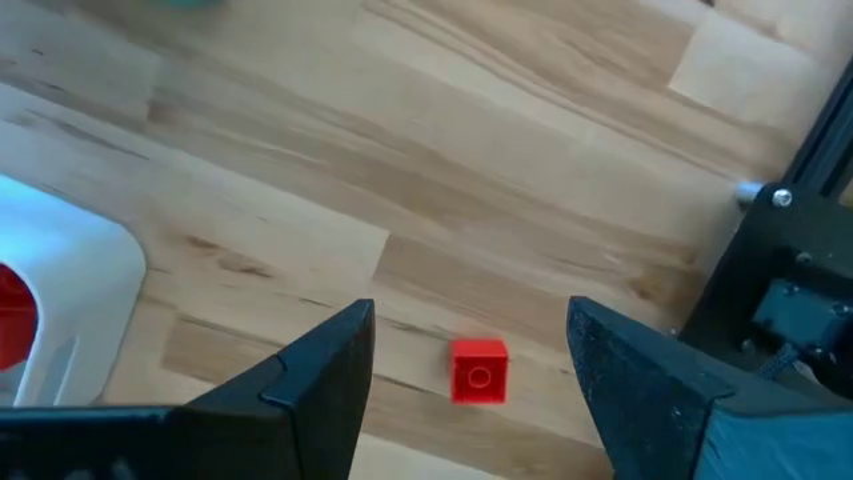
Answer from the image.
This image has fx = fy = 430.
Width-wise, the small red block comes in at 1.3 in.
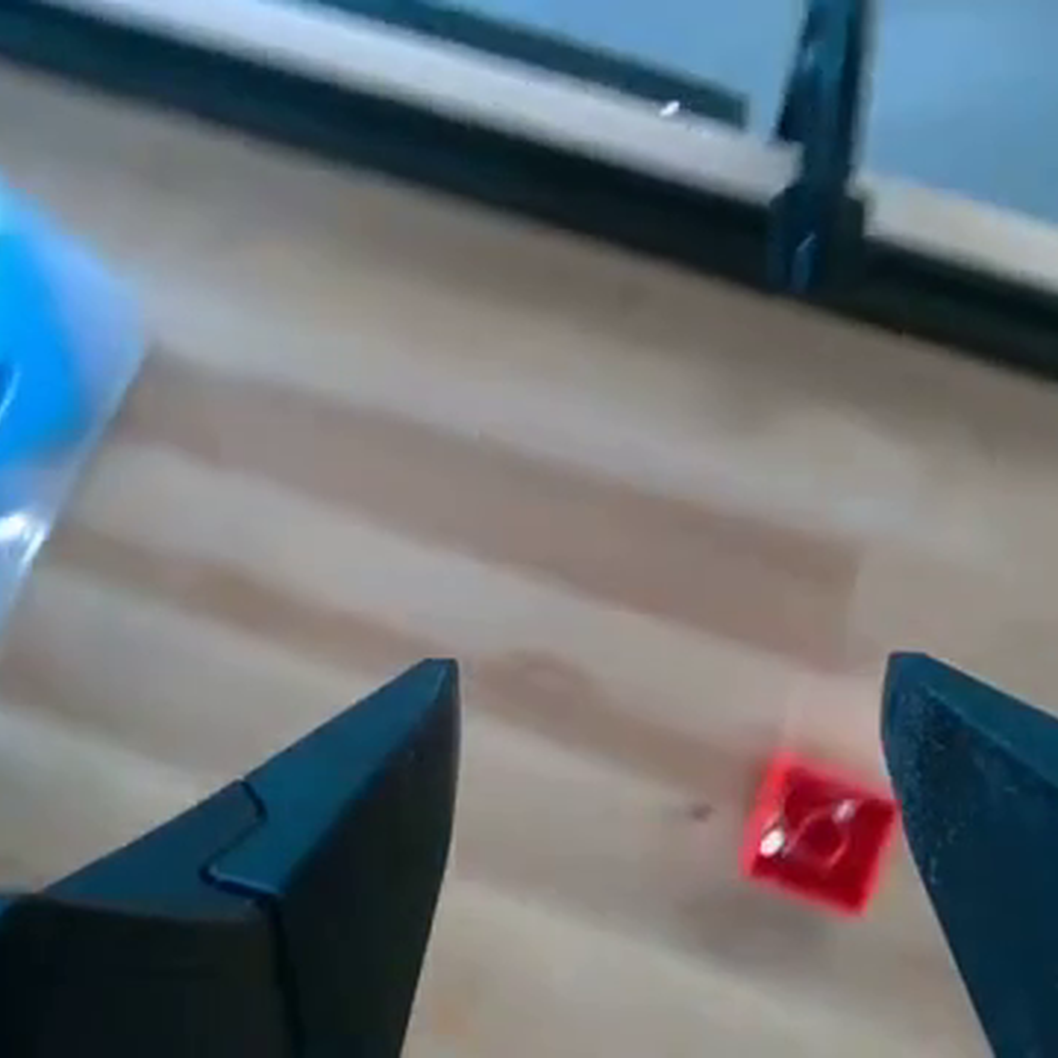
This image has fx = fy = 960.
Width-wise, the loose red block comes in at 1.4 in.
